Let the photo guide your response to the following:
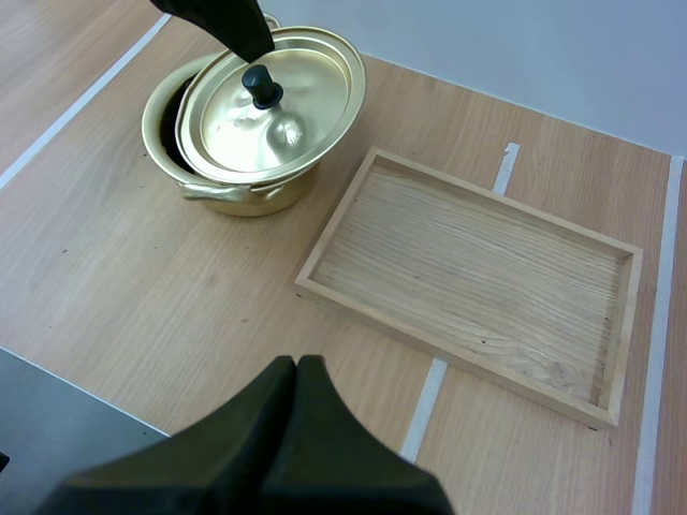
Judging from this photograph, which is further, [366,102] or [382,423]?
[366,102]

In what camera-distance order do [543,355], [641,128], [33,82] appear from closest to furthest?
1. [543,355]
2. [641,128]
3. [33,82]

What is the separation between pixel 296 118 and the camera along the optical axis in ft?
1.112

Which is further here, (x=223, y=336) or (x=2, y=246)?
(x=2, y=246)

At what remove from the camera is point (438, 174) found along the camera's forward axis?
389 millimetres

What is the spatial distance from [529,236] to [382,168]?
0.497ft

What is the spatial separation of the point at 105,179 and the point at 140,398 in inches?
8.67

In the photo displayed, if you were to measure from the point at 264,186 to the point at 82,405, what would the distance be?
21.6 cm

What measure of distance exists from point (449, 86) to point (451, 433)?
371mm

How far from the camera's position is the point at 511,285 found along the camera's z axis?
1.175 feet

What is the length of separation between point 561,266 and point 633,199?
0.126 m

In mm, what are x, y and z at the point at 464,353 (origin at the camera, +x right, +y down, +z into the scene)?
(88, 70, 316)

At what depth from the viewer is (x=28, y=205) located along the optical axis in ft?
1.280

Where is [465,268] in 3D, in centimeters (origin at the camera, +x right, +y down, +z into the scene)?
(10.2, 0.7, 36.4)

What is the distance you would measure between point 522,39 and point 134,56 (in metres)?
0.430

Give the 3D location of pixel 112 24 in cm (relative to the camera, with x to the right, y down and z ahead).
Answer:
(-29.1, -29.3, 50.8)

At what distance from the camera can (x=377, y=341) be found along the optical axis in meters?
0.341

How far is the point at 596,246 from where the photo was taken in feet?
1.214

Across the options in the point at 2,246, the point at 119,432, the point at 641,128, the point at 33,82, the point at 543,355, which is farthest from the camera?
the point at 33,82

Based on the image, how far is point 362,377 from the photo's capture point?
328 millimetres

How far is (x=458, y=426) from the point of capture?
31.3 centimetres

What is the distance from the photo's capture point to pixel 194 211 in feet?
1.285
